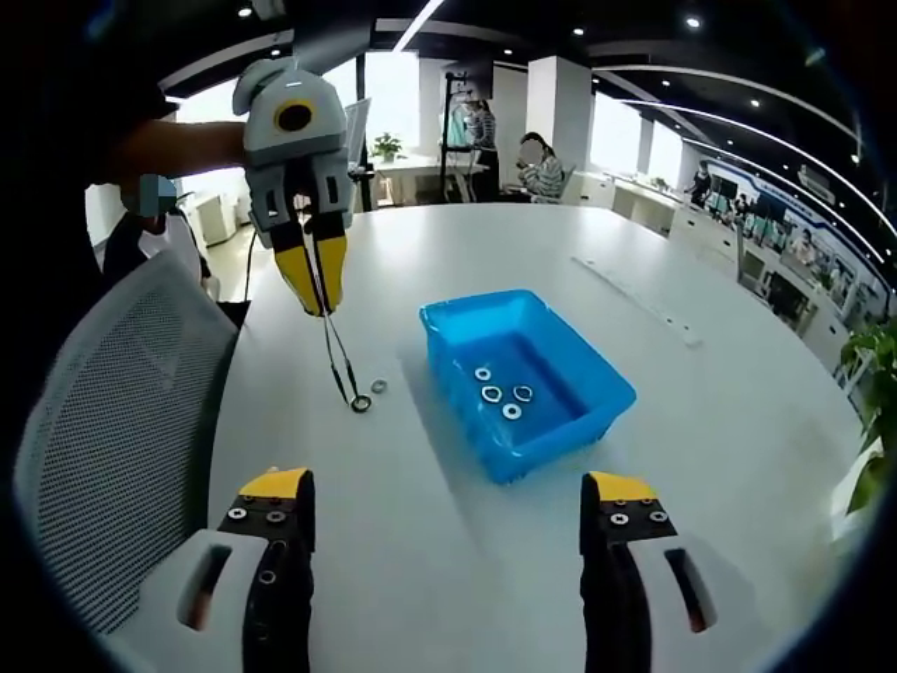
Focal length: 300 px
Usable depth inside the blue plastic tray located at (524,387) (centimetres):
5
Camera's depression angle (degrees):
38
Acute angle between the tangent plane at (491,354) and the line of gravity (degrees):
89
